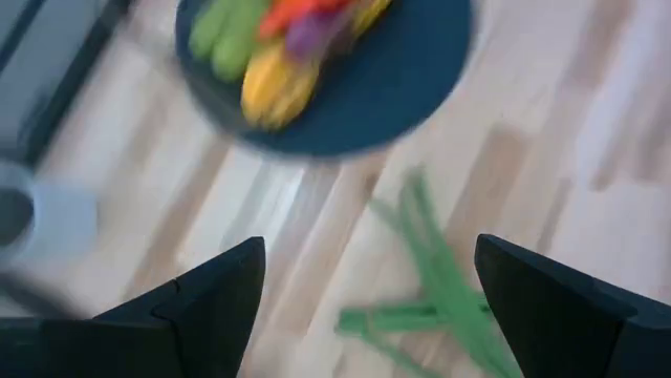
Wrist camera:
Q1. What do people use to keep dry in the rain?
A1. An umbrella or raincoat

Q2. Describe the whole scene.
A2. Two dark gripper fingers reach in over a light wooden surface with a striped grain. Green, stalk-like items lie between and beyond the fingers, and a dark round plate holding colourful objects sits at the top. Part of a pale, rounded object and a dark item are visible on the left, and the picture is blurry.

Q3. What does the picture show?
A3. A blurry view of a gripper over a wooden surface, with green stalk-like items and a dark plate of colourful objects.

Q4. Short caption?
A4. Gripper above a wooden table

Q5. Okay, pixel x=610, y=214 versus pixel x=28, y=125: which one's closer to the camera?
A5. Pixel x=610, y=214

